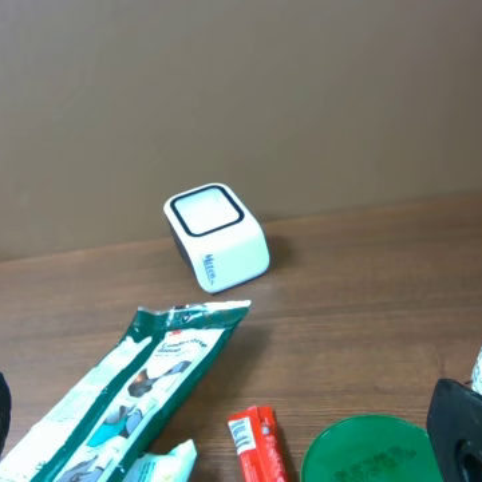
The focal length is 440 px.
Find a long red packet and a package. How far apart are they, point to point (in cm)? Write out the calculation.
Long red packet: pixel (252, 423), depth ≈ 30.4 cm
Package: pixel (85, 442), depth ≈ 30.0 cm
Gap across the image ≈ 11.7 cm
Depth gap = 30.4 - 30.0 = 0.4 cm
Total distance = sqrt(gap across the image^2 + depth gap^2) = sqrt(11.7^2 + 0.4^2) = 11.7 cm
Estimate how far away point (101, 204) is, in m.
0.666
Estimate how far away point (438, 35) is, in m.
0.492
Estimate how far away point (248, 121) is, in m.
0.572
